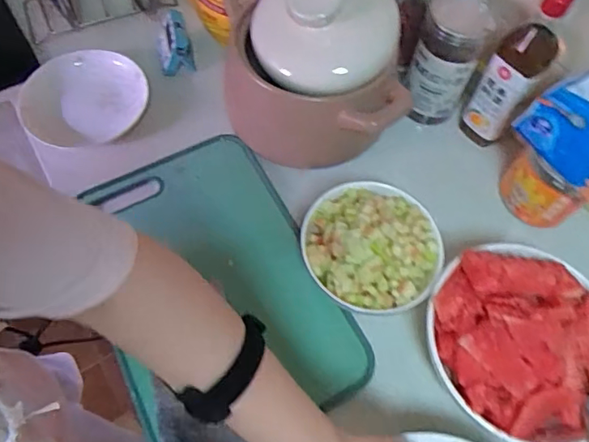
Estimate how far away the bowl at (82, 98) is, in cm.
77.1
